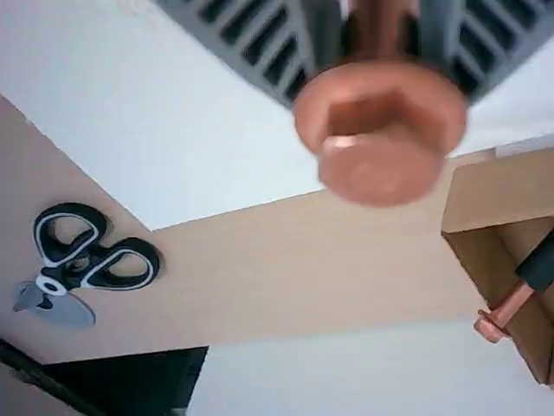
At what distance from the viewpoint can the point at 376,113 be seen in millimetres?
68
